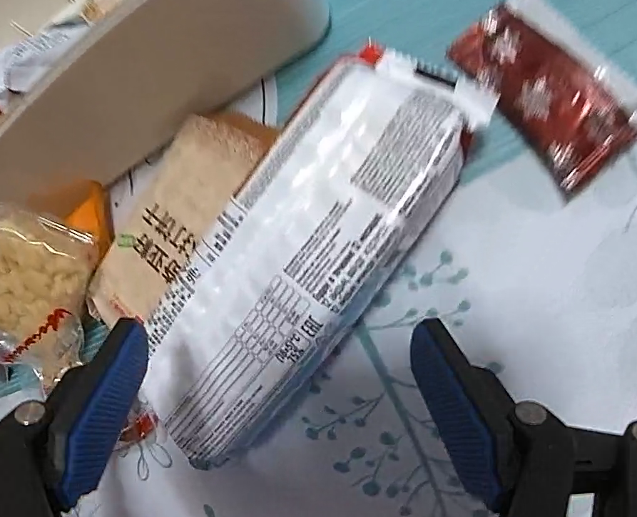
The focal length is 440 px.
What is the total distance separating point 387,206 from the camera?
0.413 ft

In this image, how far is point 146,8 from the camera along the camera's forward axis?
12.5 centimetres

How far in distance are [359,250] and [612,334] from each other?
0.099 m

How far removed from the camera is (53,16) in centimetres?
30.1

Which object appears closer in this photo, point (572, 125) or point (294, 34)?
point (572, 125)

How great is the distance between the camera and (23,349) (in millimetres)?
177

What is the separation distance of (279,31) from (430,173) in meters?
0.095

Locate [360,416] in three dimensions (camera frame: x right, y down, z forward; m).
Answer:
(0.017, 0.061, 0.160)

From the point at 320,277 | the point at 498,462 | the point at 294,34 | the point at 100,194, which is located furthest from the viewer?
the point at 100,194

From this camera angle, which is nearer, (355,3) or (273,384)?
(273,384)

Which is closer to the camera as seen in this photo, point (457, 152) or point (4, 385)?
point (457, 152)

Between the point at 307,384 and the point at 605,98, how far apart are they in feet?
0.515

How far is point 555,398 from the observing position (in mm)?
133

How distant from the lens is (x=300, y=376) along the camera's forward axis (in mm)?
142

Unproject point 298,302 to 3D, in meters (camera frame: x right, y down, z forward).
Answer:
(-0.006, 0.013, 0.130)

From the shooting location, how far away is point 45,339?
173 millimetres

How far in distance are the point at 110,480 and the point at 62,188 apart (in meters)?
0.165

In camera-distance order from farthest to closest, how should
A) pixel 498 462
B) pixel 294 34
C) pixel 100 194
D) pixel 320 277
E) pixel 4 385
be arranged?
pixel 4 385 > pixel 100 194 > pixel 294 34 > pixel 320 277 > pixel 498 462

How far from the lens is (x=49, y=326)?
0.576 ft

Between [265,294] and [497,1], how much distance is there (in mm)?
163

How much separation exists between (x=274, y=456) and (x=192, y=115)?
0.519 ft

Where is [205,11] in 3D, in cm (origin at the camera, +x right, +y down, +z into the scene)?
(-4.1, -9.1, 13.9)

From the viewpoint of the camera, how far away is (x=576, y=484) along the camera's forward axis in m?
0.068
